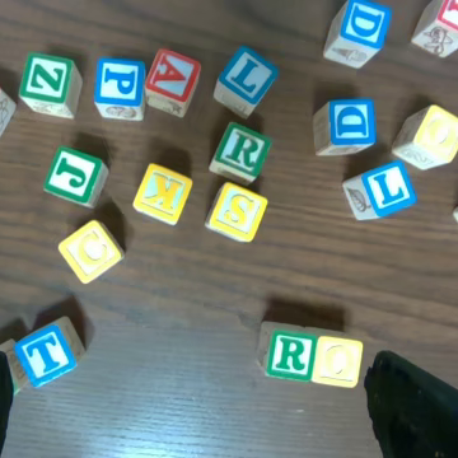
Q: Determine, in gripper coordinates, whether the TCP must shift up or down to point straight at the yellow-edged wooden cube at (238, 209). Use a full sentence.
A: In the gripper frame, pointing straight at the yellow-edged wooden cube at (238, 209) requires the gripper to move down.
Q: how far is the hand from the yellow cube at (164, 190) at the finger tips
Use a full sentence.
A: The distance separating the yellow cube at (164, 190) from the fingertips is 0.177 m.
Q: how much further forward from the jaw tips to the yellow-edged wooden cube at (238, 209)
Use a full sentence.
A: Along the tool axis, the yellow-edged wooden cube at (238, 209) sits beyond the tool tip by 0.171 m.
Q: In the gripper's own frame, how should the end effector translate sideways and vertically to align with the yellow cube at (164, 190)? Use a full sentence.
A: In the gripper frame, pointing the fingers straight at the yellow cube at (164, 190) calls for a shift of 0.013 m left and 0.021 m down.
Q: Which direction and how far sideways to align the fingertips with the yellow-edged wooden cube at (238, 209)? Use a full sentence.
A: Measured sideways from the fingers, the position of the yellow-edged wooden cube at (238, 209) is 0.034 m right.
